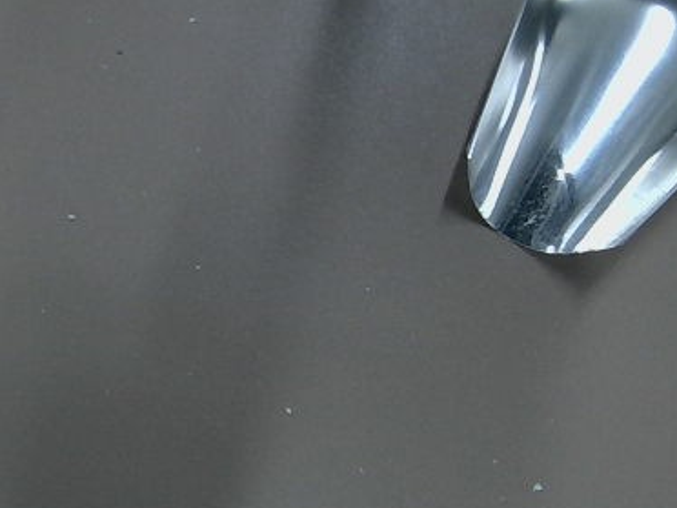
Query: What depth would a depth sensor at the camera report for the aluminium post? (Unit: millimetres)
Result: Aluminium post not visible
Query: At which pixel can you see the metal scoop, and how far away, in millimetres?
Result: (634, 59), 339 millimeters
